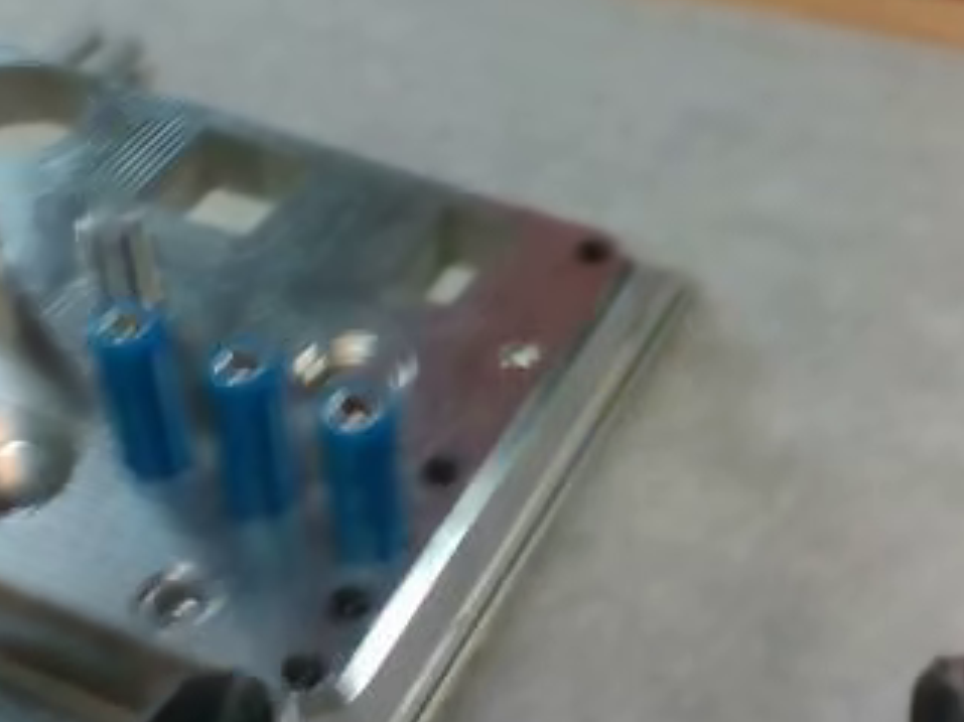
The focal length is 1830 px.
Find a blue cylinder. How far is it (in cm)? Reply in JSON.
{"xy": [134, 361], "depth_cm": 43.2}
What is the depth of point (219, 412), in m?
0.43
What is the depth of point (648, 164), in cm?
64.8
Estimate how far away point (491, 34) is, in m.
0.71
